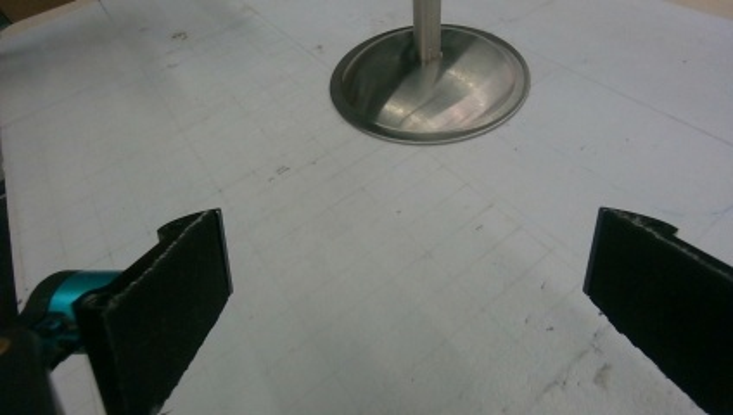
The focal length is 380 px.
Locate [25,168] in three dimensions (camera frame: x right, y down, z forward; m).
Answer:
(-0.254, -0.029, 0.278)

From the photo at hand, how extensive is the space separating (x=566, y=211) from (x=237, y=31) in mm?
333

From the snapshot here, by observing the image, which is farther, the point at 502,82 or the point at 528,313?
the point at 502,82

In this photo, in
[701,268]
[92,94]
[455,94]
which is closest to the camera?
[701,268]

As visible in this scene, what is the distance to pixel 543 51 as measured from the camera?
0.946 feet

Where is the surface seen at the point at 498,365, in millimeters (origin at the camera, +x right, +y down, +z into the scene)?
(56, 68, 159)

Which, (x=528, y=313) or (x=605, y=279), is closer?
(x=605, y=279)

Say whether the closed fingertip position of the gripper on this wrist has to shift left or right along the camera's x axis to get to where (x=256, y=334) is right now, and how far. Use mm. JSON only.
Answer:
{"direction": "left", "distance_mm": 61}

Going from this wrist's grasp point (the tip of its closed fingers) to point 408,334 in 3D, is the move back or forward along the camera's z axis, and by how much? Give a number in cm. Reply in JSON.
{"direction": "forward", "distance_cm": 5.9}

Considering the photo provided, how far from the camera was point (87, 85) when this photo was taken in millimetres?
339

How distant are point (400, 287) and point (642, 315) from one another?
0.119 meters

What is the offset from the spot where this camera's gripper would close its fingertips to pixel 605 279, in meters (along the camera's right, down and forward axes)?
(0.044, 0.009, -0.030)

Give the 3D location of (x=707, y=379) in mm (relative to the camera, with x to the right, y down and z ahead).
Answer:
(57, 29, 62)

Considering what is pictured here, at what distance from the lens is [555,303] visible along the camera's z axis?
0.172 m

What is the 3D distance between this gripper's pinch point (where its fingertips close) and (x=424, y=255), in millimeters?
87

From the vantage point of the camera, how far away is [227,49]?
1.140 feet

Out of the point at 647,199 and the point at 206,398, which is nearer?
the point at 206,398

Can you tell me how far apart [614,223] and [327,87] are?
0.250 m

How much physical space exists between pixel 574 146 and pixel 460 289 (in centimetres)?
12.1

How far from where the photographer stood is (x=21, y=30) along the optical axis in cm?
42.5

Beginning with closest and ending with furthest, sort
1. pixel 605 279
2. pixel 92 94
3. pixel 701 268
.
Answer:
1. pixel 701 268
2. pixel 605 279
3. pixel 92 94

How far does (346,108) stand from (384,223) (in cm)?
10.3

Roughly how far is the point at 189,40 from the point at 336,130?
216mm

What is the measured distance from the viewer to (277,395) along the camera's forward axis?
163 millimetres

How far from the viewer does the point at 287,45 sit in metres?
0.338

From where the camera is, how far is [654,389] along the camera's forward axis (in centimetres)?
14.7

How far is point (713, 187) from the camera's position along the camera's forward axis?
7.80 inches
